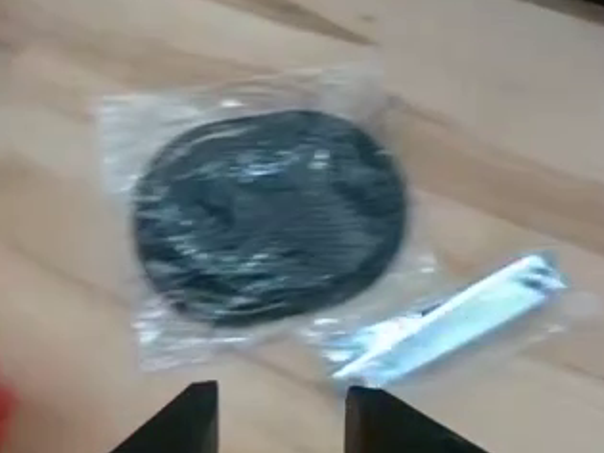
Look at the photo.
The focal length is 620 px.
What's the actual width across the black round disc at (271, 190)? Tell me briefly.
Width-wise, the black round disc at (271, 190) comes in at 9.6 cm.
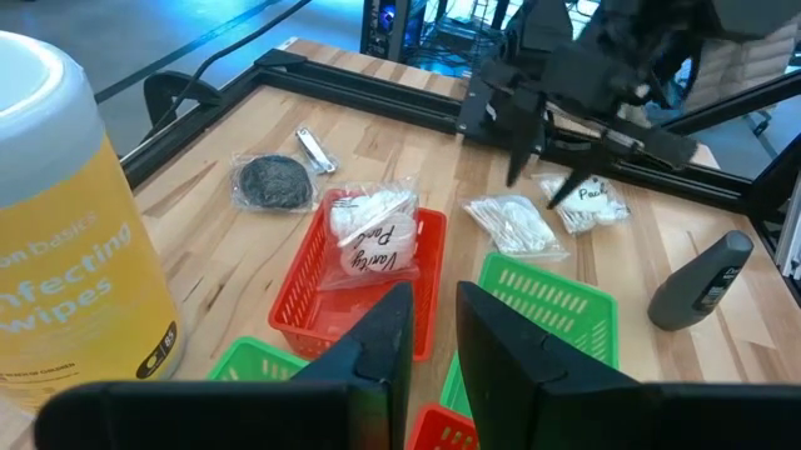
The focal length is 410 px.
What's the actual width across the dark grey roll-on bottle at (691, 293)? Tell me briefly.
Width-wise, the dark grey roll-on bottle at (691, 293) comes in at 4.1 cm.
